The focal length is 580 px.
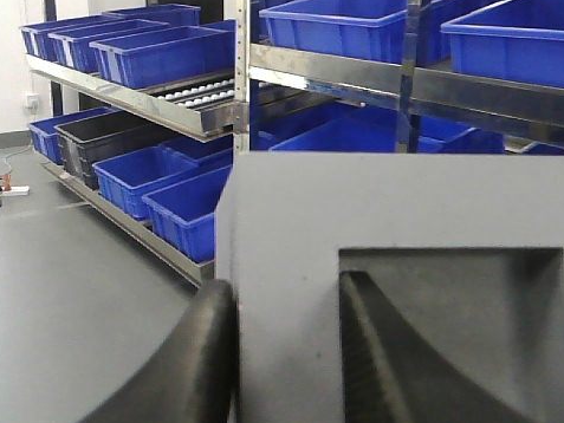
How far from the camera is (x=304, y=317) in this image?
0.11 meters

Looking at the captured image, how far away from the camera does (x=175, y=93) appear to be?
214.4 centimetres

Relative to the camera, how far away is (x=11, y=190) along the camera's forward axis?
10.677 feet

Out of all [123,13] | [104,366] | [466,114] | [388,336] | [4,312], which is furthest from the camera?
[123,13]

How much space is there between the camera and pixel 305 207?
0.11m

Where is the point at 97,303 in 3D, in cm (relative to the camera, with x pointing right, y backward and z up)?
(-68.6, -221.9, -34.0)

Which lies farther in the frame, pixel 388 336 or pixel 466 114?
pixel 466 114

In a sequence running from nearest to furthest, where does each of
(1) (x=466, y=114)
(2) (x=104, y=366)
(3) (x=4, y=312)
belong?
(1) (x=466, y=114) < (2) (x=104, y=366) < (3) (x=4, y=312)

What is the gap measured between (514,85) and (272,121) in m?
1.01

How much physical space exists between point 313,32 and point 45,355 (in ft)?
4.33

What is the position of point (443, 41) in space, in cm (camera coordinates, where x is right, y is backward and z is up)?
(37.0, -131.5, 38.7)

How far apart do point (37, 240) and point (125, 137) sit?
61.6cm

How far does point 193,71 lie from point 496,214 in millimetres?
2269

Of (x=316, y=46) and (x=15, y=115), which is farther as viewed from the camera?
(x=15, y=115)

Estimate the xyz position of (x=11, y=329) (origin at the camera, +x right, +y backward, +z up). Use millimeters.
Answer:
(-928, -2056, -401)

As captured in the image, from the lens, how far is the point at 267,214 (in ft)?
0.37

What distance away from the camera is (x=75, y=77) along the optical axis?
2.62 metres

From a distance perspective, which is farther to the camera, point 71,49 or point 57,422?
point 71,49

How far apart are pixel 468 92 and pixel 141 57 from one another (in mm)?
1363

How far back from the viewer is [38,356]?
1923 mm

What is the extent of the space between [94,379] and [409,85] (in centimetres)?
127.6

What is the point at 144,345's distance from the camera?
1.99 metres

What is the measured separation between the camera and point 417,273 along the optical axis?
12.9cm
